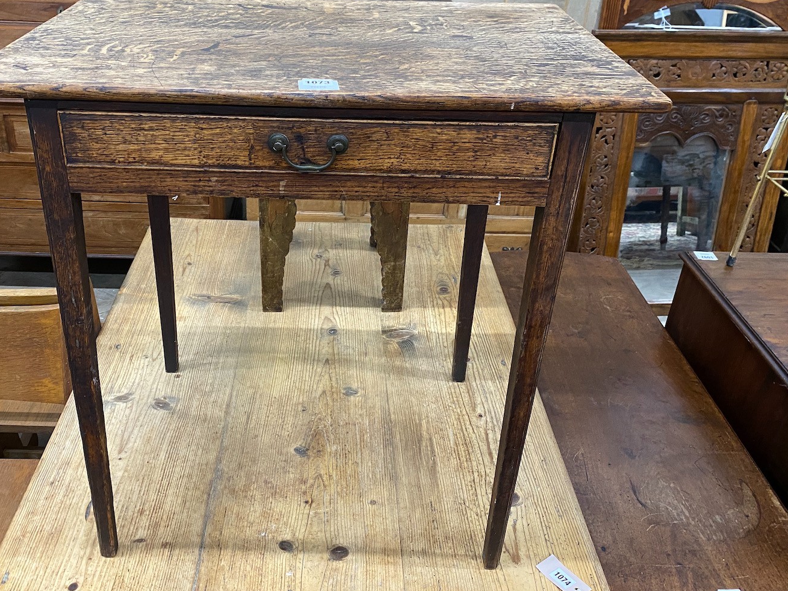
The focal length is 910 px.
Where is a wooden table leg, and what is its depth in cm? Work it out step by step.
Position in the image: (533, 321)
Edges: (489, 567), (574, 114)
Size in the image = sqrt((574 - 489)^2 + (567 - 114)^2) = 461 px
Actual size: about 55.3 cm
Distance = focal length * actual size / size in the image = 910 * 55.3 / 461 = 109.2 cm
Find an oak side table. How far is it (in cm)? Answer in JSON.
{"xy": [312, 144], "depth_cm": 101.8}
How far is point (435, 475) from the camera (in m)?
1.434
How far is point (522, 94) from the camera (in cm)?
97.6
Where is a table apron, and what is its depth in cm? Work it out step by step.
Position in the image: (305, 184)
Edges: (66, 172), (543, 192)
Size in the image = sqrt((543 - 66)^2 + (192 - 172)^2) = 477 px
Actual size: about 54.6 cm
Distance = focal length * actual size / size in the image = 910 * 54.6 / 477 = 104.2 cm
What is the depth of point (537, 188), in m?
1.036
